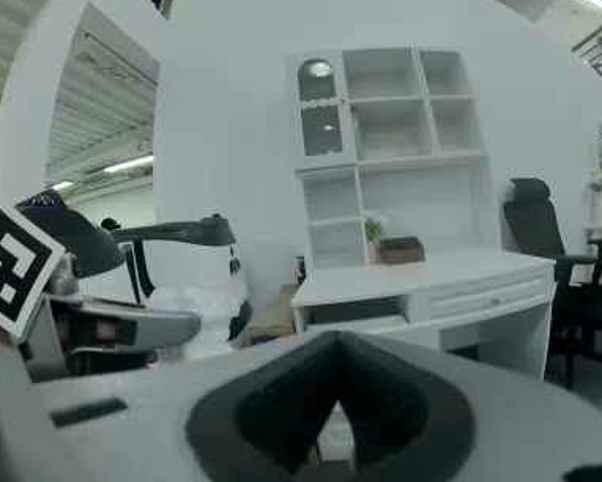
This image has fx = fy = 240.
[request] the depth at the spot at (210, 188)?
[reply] 142 cm
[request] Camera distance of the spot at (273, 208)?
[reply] 137 cm
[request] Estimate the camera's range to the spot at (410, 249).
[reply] 106 cm
